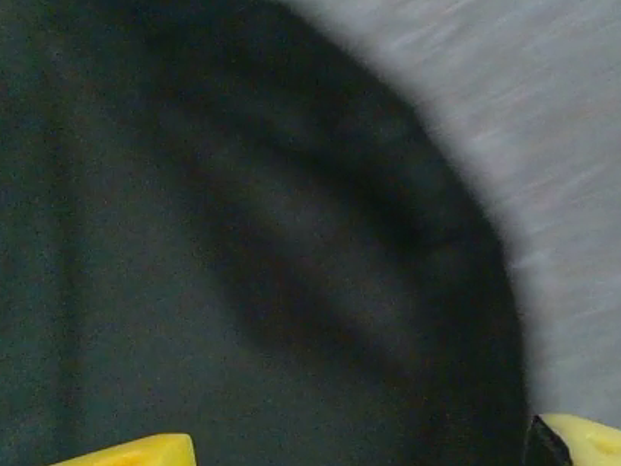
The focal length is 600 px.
### What's the depth of point (513, 37) in this frame (m)? A rough figure will do. Number only.
0.34

### Range to point (521, 296) (m)? A rough figure will do. Number only.
0.32

### Checking: how far is point (563, 28) from my camera right now (m)? A rough figure will do. Number only.
0.35

### Range to point (490, 5) (m)? A rough figure will do. Number only.
0.33

### How far away from the viewer does point (574, 340) sit (m)? A rough figure will do. Number only.
0.32

### What is the depth value of point (393, 81) (m)? A rough figure will do. Number only.
0.31

